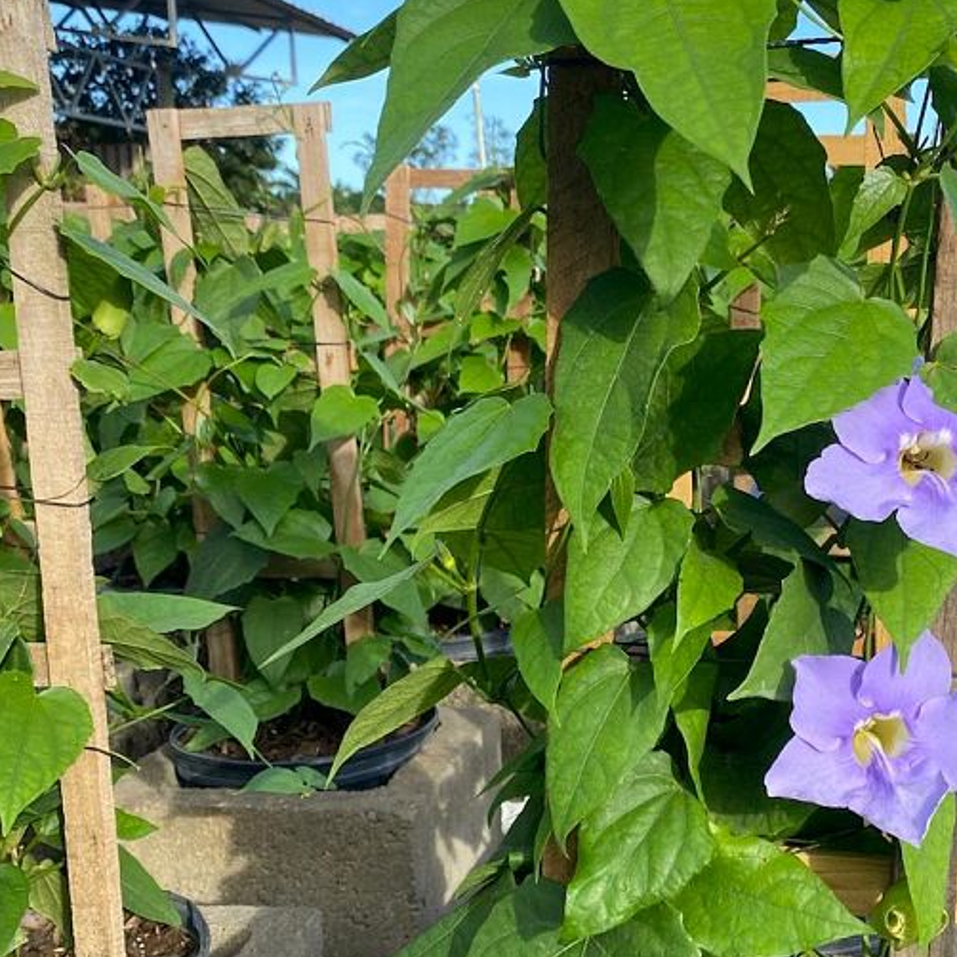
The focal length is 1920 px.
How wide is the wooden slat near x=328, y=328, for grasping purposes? 0.03 m
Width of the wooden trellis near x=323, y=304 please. 0.17 m
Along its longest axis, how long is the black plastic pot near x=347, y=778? 0.25 m
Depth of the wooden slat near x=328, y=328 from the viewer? 2.01 m
